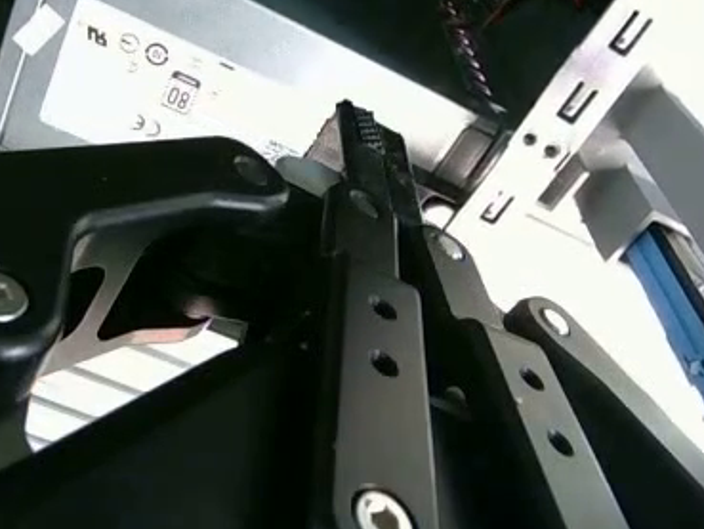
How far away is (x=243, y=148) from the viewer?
115 mm

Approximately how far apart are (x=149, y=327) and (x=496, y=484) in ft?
0.167

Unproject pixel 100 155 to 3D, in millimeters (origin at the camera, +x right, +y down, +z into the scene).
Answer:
(-33, -14, 97)

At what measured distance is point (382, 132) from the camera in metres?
0.155

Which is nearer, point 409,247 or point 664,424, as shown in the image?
point 664,424

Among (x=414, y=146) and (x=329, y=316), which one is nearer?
(x=329, y=316)

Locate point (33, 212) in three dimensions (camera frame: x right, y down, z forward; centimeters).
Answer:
(-3.6, -0.6, 8.3)

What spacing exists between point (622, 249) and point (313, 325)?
0.324 meters

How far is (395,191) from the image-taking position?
0.133m

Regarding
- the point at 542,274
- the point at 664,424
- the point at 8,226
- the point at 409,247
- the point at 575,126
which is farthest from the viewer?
the point at 542,274

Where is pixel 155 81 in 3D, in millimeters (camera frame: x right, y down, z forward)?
(-56, -52, 210)

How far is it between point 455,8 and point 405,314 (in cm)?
23.6

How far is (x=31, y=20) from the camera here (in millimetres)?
198

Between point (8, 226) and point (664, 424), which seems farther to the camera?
point (664, 424)

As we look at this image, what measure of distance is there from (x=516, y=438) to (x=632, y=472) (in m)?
0.024

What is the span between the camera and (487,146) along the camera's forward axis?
0.223 meters

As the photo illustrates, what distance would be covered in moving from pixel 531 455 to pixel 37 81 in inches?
7.20

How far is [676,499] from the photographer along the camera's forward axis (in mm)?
94

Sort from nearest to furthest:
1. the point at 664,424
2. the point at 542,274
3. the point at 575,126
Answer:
the point at 664,424
the point at 575,126
the point at 542,274

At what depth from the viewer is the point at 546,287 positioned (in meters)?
0.456

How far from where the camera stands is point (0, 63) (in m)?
0.205

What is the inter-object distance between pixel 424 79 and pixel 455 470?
5.99 inches

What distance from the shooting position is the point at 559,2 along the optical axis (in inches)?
8.79
